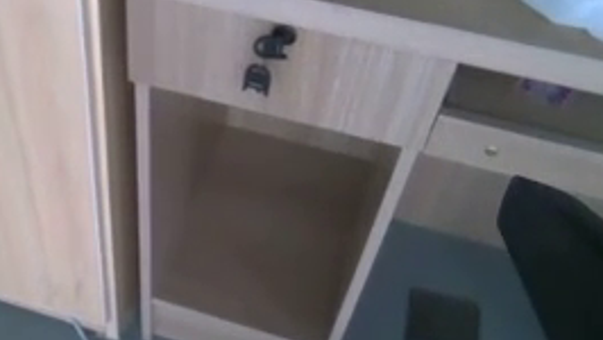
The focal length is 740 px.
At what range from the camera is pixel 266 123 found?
1278 mm

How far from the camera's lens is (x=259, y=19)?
65.2 centimetres

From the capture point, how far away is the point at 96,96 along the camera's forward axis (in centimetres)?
74.3

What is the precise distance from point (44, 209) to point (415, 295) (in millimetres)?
654

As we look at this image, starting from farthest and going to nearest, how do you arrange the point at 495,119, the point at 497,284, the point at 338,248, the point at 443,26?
the point at 497,284
the point at 338,248
the point at 495,119
the point at 443,26

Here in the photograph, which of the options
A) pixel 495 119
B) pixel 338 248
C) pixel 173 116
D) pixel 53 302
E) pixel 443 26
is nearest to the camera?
pixel 443 26

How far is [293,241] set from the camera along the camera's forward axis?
1162mm

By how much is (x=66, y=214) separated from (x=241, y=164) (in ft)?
1.348

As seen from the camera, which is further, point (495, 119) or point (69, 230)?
point (69, 230)

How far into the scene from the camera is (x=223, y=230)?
3.777 ft

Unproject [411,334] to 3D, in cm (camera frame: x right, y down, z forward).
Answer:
(16.9, 26.2, 123.4)

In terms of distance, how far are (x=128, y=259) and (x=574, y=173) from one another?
0.546 meters

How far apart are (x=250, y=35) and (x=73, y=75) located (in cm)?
18.8

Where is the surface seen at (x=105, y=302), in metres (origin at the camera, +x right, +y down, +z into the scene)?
(-0.267, 0.183, 1.004)

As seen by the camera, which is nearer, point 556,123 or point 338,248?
point 556,123

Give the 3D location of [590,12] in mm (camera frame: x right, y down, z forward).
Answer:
(204, -112, 621)

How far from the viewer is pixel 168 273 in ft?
3.534

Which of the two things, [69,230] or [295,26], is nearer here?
[295,26]

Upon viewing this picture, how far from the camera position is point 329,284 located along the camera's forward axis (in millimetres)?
1120

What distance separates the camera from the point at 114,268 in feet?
3.139

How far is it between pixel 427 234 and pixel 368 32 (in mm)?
783

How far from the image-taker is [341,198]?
1.235 m

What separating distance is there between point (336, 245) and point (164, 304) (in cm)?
28.0
